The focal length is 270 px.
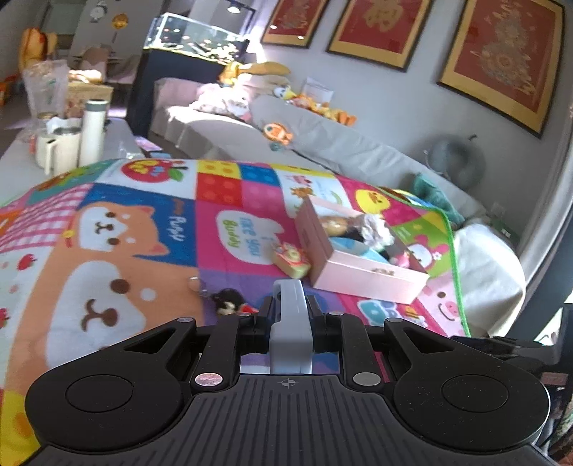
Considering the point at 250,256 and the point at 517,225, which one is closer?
the point at 250,256

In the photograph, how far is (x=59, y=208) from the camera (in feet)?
0.978

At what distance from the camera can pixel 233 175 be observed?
0.579 meters

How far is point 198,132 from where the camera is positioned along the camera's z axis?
1.368 meters

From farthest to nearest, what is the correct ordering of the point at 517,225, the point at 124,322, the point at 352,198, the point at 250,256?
1. the point at 517,225
2. the point at 352,198
3. the point at 250,256
4. the point at 124,322

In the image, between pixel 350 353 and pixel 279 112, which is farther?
pixel 279 112

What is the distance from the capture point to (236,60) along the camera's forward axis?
7.258ft

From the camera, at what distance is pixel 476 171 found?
1077 millimetres

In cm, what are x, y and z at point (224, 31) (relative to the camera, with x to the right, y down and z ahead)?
(-62.7, -202.4, 201.7)

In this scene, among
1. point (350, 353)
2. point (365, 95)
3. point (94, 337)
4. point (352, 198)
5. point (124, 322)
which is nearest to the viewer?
point (350, 353)

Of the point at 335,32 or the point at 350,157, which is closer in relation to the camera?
the point at 350,157

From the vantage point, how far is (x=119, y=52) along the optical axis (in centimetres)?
302.8

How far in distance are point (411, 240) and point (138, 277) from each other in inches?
23.45

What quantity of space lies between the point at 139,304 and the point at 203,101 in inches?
78.67

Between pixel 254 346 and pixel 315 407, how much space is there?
0.156 feet

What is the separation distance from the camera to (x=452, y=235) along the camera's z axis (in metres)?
0.581

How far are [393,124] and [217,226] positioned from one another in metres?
1.439

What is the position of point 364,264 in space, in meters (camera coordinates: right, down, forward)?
(0.110, 0.040, 0.372)

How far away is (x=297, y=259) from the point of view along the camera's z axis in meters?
0.386

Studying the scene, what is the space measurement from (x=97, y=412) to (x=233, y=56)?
9.457ft

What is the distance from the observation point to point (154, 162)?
512mm

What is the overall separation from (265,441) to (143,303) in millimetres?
247

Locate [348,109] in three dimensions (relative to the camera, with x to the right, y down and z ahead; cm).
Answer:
(41.2, -86.3, 165.1)
